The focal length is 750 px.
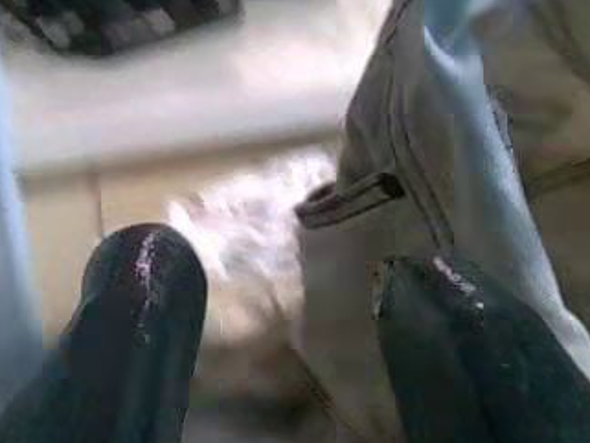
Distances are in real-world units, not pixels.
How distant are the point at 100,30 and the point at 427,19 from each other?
0.597 m

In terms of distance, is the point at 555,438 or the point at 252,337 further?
the point at 252,337

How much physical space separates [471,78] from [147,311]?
0.124 m

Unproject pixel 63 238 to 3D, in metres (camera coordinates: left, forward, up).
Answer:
(0.186, 0.582, -0.014)

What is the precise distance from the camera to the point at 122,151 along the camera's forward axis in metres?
0.572

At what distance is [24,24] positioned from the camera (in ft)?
2.409

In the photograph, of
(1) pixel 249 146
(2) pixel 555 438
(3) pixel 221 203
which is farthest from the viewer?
(1) pixel 249 146

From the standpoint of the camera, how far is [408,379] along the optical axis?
0.093 meters

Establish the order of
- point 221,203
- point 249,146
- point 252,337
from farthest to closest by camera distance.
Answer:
1. point 249,146
2. point 221,203
3. point 252,337

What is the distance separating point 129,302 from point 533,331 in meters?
0.041

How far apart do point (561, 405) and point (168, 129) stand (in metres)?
0.537

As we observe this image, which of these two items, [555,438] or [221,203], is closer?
[555,438]

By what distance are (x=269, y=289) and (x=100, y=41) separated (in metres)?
0.380

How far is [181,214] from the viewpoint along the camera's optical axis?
1.576 ft

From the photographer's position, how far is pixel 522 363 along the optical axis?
0.072 meters

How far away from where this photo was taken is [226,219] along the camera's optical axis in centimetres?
48.2

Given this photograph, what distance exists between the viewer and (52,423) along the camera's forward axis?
62 millimetres

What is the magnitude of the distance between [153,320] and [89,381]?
12 mm

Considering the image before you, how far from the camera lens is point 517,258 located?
0.162 metres

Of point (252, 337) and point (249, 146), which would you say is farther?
point (249, 146)

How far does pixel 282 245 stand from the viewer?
47.0 centimetres

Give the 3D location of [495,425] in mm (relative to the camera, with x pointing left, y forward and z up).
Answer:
(-17, 67, -18)

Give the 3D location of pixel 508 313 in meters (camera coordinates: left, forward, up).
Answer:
(-0.022, 0.079, -0.010)
